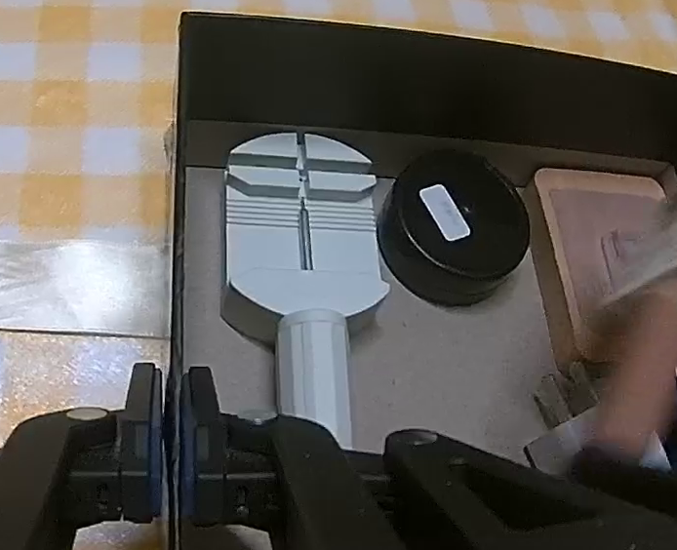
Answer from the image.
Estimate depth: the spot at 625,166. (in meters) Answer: Approximately 0.265 m.
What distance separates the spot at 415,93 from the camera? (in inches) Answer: It's about 8.7 in away.
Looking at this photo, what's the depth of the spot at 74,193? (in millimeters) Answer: The spot at 74,193 sits about 225 mm away.
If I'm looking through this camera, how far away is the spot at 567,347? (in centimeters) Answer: Maybe 23.6 cm.
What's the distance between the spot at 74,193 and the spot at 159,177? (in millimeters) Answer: My estimate is 29 mm.
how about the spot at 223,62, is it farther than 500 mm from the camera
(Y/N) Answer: N
